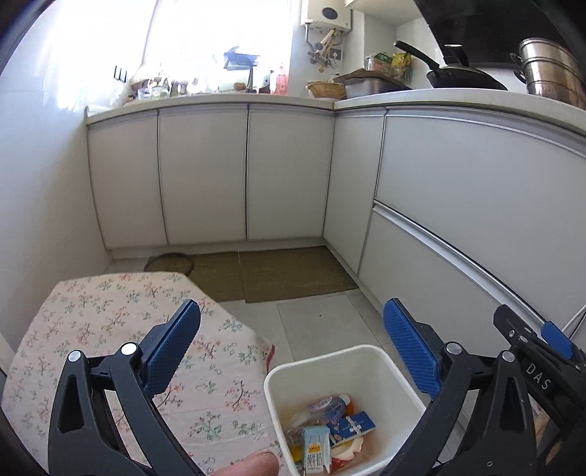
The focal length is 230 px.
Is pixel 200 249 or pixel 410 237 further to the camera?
pixel 200 249

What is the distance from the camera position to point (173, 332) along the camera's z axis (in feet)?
0.256

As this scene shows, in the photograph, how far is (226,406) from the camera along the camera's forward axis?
0.809ft

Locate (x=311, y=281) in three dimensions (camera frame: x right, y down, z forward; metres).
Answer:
(0.082, 0.184, 0.966)

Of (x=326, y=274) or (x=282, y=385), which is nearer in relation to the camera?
(x=282, y=385)

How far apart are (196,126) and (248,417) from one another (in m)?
0.968

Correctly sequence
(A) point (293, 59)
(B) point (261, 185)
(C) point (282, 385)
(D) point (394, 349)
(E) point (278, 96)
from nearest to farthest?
1. (C) point (282, 385)
2. (D) point (394, 349)
3. (E) point (278, 96)
4. (B) point (261, 185)
5. (A) point (293, 59)

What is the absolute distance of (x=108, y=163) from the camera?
2.385ft

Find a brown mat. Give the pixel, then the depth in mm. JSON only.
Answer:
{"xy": [286, 275], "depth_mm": 996}

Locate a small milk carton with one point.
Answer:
(314,450)

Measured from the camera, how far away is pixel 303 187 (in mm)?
1045

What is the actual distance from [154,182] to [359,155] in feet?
2.839

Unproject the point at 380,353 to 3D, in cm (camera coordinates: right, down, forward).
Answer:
(15.6, 20.5, 34.6)

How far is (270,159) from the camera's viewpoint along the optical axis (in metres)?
0.944

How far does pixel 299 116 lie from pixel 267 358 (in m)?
0.920

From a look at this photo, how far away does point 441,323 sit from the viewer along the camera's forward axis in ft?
1.467

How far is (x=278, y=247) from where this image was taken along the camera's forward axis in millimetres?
1173

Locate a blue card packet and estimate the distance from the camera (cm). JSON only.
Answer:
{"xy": [353, 426], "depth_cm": 32.9}

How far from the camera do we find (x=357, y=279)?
946 millimetres

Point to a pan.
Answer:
[461, 76]

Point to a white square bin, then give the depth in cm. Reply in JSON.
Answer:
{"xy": [381, 366], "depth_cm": 33.9}

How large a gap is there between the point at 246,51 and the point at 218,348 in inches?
58.43

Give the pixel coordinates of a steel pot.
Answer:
(549,69)
